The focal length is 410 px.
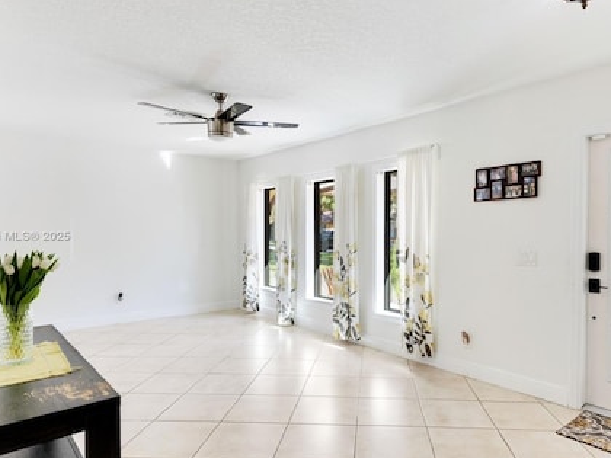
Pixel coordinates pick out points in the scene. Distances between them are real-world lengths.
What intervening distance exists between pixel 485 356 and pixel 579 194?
158 cm

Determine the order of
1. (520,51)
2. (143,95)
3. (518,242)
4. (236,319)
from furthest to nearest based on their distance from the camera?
(236,319)
(143,95)
(518,242)
(520,51)

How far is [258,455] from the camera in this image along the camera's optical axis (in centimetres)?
246

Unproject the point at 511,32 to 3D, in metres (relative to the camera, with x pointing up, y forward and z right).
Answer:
(1.18, 2.35, 1.24)

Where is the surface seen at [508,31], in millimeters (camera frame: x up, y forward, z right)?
(1177, 2336, 1213)

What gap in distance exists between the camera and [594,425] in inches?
102

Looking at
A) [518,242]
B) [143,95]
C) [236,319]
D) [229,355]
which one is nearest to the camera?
[518,242]

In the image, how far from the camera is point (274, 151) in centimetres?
623

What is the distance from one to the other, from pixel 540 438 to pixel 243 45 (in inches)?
125

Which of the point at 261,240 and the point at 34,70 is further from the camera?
the point at 261,240

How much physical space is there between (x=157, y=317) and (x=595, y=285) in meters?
5.66

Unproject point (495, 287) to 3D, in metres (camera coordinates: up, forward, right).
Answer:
(-0.50, 3.36, 1.64)

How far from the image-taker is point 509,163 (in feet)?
10.7

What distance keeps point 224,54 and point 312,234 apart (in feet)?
10.6

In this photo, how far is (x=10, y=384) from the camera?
1666 millimetres

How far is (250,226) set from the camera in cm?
668

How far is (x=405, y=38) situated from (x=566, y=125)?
4.84 feet

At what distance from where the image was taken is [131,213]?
6.19m

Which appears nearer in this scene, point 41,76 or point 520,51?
point 520,51

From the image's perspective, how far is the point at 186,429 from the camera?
2.84 meters

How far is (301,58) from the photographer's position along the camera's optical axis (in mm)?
2873

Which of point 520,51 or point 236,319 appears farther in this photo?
point 236,319

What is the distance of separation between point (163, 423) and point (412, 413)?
1.76 meters
